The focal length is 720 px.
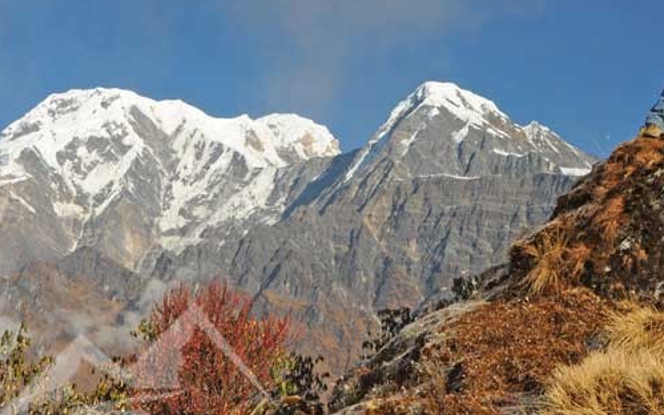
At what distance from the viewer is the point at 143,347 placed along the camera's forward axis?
12.2m

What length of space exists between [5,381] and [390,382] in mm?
17686

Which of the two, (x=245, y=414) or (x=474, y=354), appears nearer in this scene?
(x=474, y=354)

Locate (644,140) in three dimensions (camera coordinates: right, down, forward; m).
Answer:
(4.30, -0.92, 9.60)

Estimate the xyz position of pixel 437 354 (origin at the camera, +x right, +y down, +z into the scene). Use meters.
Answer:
(1.19, 1.65, 8.08)

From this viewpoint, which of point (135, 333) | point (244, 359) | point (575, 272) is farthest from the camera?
point (135, 333)

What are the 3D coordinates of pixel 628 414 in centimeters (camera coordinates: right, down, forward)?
(224, 157, 532)

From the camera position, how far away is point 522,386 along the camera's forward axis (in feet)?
22.3

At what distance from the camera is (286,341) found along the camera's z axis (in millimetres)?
12331

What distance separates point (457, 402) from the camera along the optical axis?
21.5ft

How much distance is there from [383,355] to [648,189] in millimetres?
4149

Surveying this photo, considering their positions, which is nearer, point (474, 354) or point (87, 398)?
point (474, 354)

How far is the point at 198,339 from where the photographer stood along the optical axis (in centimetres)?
1018

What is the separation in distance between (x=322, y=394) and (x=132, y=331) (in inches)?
191

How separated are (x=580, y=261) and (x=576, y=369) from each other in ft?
9.61

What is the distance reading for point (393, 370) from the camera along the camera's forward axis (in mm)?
8787

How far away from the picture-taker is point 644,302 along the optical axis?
25.3 feet

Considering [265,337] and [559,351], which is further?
[265,337]

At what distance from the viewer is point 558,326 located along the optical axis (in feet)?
25.4

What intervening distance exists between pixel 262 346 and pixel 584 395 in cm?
593

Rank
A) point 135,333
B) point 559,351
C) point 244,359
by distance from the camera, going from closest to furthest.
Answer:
1. point 559,351
2. point 244,359
3. point 135,333

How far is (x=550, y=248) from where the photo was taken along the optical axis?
904 centimetres

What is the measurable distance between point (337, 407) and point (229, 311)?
7.93 feet
